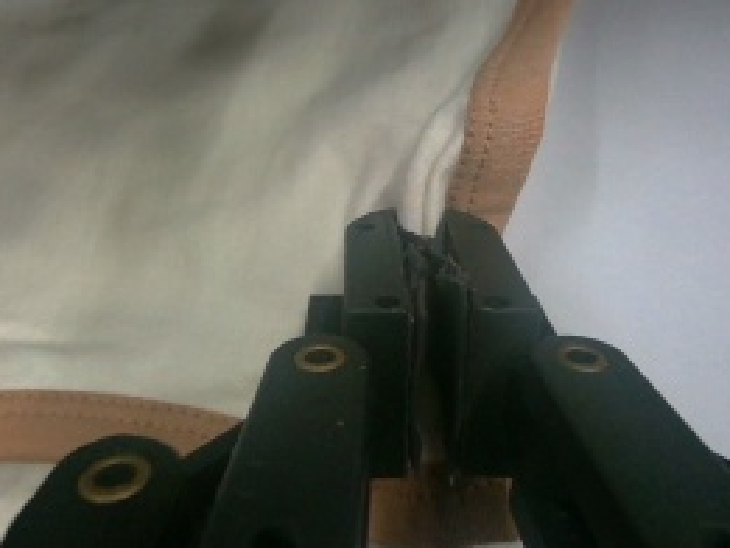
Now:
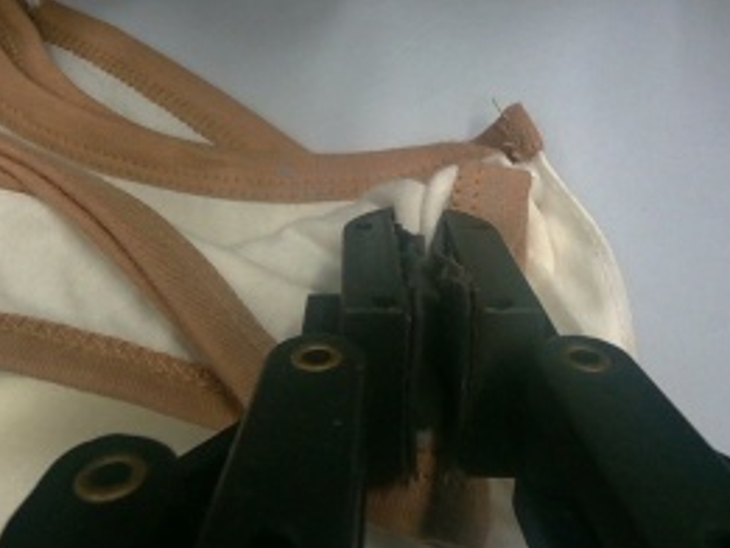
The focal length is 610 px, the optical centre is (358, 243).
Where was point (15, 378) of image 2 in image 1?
out of view
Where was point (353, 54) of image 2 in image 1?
out of view
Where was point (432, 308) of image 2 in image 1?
on the gripper
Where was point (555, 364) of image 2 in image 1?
on the gripper
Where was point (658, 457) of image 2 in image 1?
on the gripper
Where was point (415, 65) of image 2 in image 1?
out of view
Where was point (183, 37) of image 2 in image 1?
out of view
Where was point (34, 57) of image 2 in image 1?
out of view
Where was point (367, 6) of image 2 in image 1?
out of view
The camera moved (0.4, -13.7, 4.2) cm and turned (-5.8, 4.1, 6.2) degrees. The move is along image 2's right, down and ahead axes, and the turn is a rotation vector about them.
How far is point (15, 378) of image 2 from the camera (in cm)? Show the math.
Match in image 1: out of view, so can't triangulate
Depth ≈ 9.5 cm
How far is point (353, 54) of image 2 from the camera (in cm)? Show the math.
Match in image 1: out of view, so can't triangulate
Depth ≈ 14.4 cm
